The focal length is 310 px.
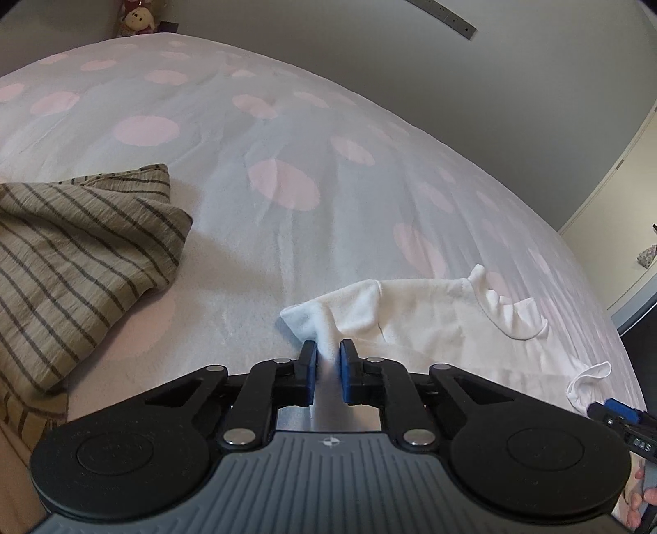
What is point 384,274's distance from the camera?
24.9cm

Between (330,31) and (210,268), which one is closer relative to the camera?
(210,268)

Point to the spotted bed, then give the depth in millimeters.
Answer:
(287, 136), 344 millimeters

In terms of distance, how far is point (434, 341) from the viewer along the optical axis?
22.0 centimetres

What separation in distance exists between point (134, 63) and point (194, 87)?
16.3 cm

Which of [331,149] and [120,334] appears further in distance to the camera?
[331,149]

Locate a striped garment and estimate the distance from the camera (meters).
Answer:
(82, 246), 0.124 meters

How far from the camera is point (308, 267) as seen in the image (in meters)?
0.21

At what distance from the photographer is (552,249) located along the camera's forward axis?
28.31 inches

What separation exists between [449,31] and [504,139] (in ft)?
2.38

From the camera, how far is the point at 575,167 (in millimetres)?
1511

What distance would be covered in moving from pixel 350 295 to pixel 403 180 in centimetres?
28.0

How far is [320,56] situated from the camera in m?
1.28

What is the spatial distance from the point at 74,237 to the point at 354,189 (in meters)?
0.27

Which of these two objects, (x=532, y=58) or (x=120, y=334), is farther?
(x=532, y=58)

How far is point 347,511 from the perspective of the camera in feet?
0.13

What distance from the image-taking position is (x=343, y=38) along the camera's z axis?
1.21m

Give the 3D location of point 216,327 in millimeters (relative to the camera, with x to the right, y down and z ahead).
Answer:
(-60, 28, 153)

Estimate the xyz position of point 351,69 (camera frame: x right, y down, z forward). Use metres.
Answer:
(0.112, -1.060, 1.322)
